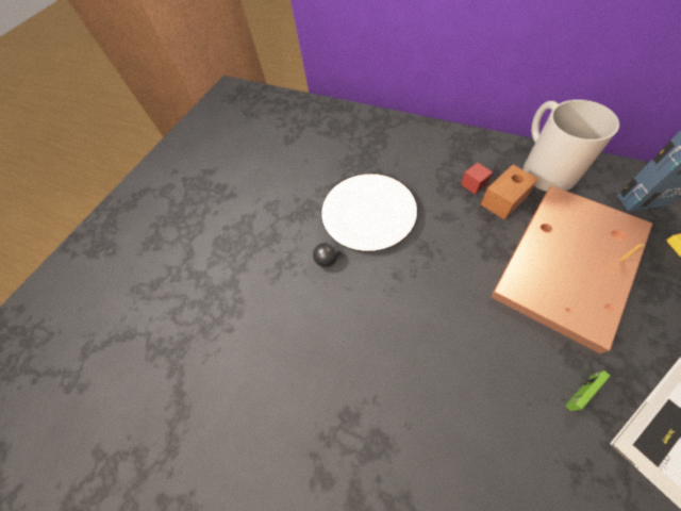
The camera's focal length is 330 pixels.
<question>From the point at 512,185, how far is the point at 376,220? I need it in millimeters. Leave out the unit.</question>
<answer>197</answer>
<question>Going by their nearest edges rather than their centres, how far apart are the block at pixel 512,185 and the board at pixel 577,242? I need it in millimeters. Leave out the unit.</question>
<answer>20</answer>
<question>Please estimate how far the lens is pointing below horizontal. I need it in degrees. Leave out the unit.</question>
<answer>60</answer>
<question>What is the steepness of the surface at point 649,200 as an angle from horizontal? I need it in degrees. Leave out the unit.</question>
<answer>90</answer>
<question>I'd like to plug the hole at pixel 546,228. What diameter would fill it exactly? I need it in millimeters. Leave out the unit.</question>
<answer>16</answer>
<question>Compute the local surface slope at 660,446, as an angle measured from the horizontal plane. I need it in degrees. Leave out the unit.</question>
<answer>0</answer>
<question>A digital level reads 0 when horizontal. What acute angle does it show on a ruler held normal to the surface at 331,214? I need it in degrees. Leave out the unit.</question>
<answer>70</answer>
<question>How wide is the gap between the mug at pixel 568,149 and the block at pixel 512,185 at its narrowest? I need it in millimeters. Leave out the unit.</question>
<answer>23</answer>
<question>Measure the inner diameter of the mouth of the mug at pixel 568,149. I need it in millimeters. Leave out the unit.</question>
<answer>76</answer>
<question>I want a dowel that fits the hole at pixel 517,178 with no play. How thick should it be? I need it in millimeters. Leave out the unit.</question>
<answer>17</answer>
